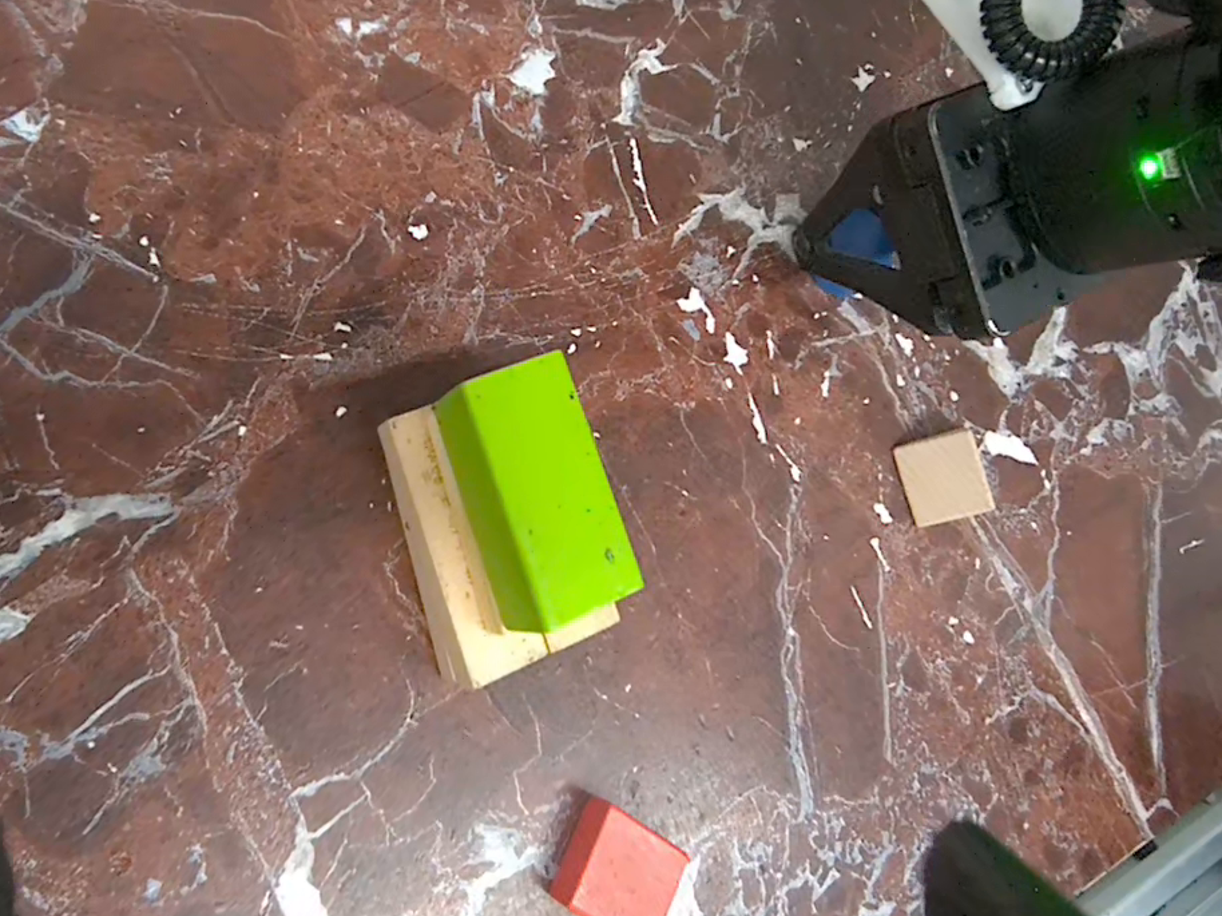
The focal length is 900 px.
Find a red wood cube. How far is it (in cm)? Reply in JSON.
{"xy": [622, 867], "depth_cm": 26.9}
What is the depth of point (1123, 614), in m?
0.377
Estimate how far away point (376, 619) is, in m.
0.276
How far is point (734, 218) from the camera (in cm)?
35.4
